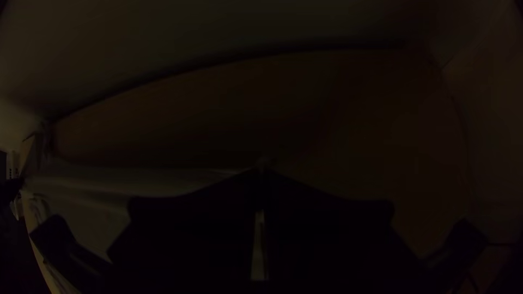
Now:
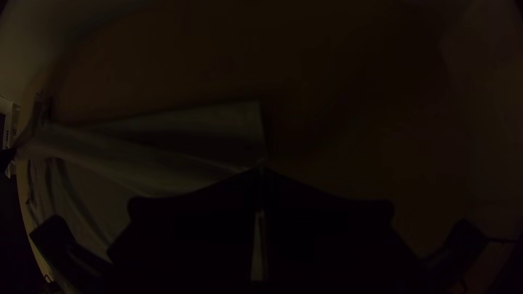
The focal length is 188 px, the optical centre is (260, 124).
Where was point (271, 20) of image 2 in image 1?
[263, 134]
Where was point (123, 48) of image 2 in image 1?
[103, 153]
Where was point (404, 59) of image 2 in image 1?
[419, 151]
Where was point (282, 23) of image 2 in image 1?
[277, 138]
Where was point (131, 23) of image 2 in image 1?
[103, 116]
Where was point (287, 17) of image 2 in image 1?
[283, 126]
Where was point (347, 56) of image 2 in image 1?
[355, 174]
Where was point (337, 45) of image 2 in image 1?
[345, 162]
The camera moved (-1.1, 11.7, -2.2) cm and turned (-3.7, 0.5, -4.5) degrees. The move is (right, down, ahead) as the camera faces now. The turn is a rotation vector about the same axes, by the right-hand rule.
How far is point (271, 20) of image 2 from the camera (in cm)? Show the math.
Same point in image 1: (263, 134)
Lens distortion: too large to triangulate
Depth by eye ≈ 19.1 cm
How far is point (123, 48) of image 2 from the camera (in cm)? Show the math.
Same point in image 1: (103, 153)
Lens distortion: too large to triangulate
Depth by eye ≈ 19.5 cm
